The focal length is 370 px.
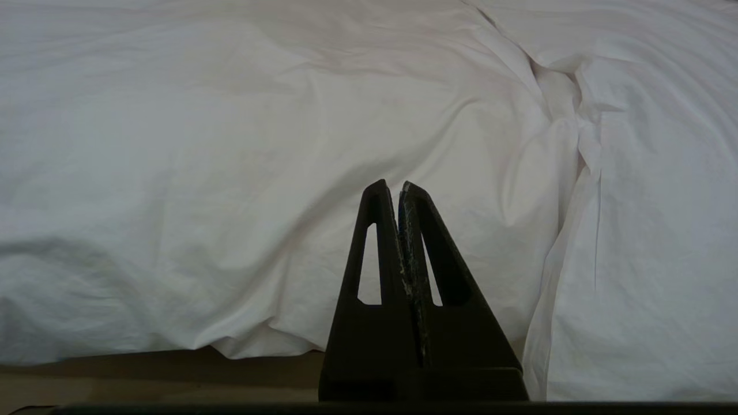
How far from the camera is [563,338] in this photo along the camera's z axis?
307 millimetres

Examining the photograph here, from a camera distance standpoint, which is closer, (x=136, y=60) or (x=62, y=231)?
(x=62, y=231)

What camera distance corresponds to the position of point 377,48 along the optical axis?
472 millimetres

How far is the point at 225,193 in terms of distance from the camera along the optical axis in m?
0.329

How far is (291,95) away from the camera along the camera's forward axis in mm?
377

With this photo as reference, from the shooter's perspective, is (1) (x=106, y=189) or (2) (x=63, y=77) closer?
(1) (x=106, y=189)

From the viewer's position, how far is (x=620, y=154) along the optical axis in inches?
12.68

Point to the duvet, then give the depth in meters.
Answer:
[230,144], 0.342 meters

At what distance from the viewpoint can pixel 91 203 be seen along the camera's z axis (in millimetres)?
315

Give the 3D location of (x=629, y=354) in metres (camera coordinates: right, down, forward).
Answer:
(0.205, 0.114, 0.291)

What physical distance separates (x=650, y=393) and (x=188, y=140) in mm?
439

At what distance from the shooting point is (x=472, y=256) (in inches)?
12.61

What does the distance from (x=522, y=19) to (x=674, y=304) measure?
0.451 meters

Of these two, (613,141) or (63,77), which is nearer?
(613,141)

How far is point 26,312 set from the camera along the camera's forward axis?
328 millimetres

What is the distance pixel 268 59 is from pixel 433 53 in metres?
0.194

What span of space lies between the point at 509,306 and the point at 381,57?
0.310m

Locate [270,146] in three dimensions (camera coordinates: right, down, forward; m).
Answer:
(-0.094, -0.060, 0.347)
